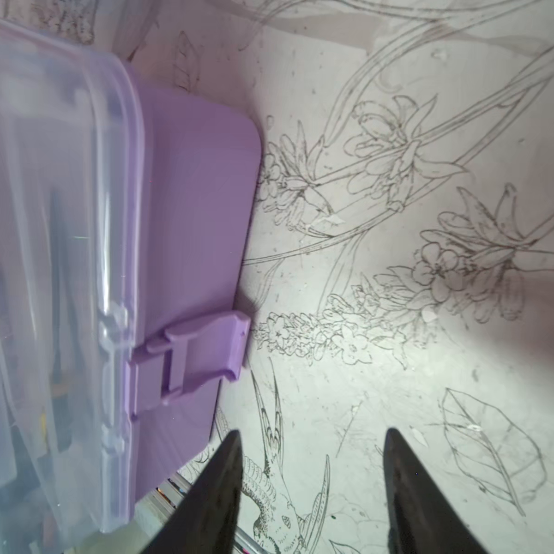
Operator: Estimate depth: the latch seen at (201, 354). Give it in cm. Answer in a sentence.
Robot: The latch seen at (201, 354) has a depth from the camera of 18.2 cm.
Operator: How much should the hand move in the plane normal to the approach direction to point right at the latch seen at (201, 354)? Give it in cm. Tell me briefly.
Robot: Go 6.5 cm to the left and 3.4 cm down.
